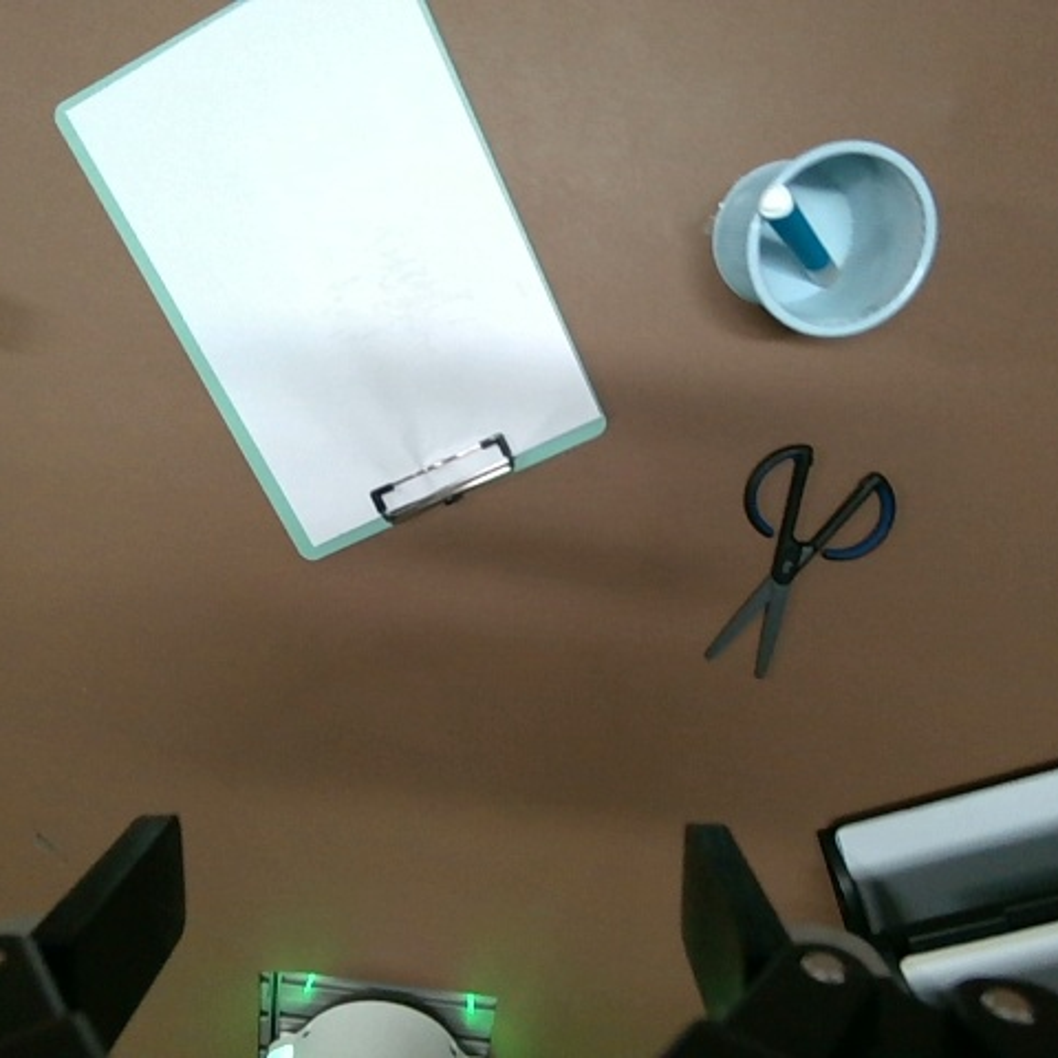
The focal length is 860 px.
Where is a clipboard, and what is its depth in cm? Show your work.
Pixel: (287, 164)
Endpoints: (172, 326), (502, 183)
Size in pixels = √((502 - 172)² + (326 - 183)²) = 360 px
True size ≈ 22.1 cm
Depth = focal length × true size / size in pixels = 860 × 22.1 / 360 = 52.8 cm
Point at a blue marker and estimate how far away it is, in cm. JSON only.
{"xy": [779, 208], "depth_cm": 38.8}
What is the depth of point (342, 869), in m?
0.660
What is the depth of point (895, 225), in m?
0.434
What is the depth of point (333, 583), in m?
0.583
